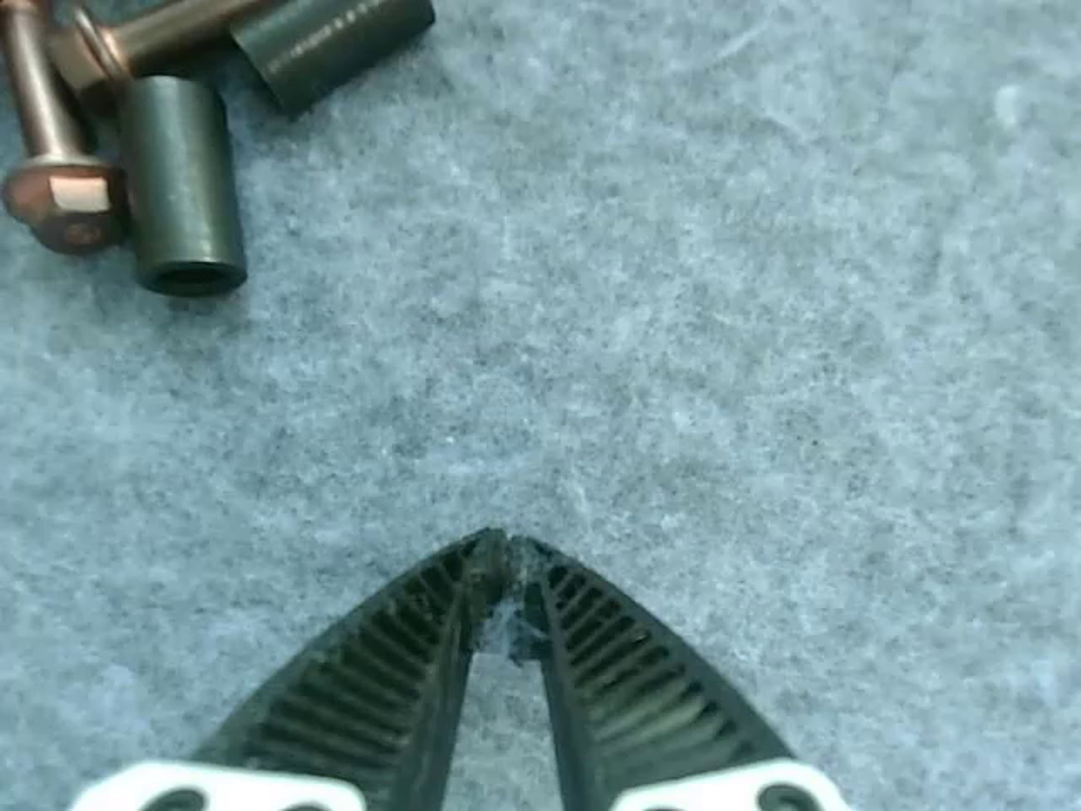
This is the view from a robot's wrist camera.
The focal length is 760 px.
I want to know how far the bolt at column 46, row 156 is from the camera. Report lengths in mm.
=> 130 millimetres.
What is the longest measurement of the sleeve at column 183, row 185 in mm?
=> 38 millimetres.
